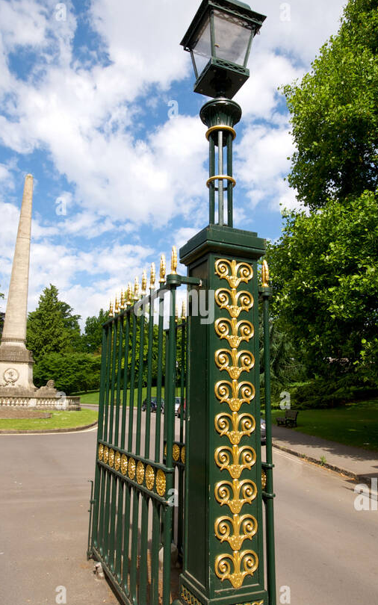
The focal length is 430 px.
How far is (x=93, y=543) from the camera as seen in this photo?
4.70m

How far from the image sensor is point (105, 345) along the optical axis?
15.5ft

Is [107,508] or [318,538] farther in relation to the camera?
[318,538]

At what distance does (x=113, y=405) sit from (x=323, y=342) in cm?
958

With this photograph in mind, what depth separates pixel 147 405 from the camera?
11.8ft

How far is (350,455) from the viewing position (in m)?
12.1

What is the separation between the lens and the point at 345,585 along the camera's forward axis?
4373 millimetres

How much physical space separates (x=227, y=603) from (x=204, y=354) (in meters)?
1.66

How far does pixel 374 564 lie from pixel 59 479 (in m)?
6.33

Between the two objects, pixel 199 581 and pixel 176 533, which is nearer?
pixel 199 581

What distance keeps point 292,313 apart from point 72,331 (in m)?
49.2

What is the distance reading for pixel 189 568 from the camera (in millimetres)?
2983

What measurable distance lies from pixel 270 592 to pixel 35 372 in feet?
144

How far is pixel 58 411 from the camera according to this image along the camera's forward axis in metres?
25.4

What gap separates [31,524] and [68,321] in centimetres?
5925

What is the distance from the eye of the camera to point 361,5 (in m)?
14.7

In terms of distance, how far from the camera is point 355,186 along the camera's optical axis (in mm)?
14163

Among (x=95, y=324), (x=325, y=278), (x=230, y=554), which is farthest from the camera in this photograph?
(x=95, y=324)

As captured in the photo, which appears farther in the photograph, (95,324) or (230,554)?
(95,324)

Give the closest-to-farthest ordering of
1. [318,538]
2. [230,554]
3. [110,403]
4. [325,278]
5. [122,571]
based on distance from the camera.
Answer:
[230,554], [122,571], [110,403], [318,538], [325,278]

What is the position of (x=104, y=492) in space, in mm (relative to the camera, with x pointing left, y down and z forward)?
(900, 2044, 4439)

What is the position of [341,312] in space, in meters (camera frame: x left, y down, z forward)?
(-3.78, 0.31, 11.00)

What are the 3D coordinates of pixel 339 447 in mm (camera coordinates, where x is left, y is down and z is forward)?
(-4710, 4588, 13428)
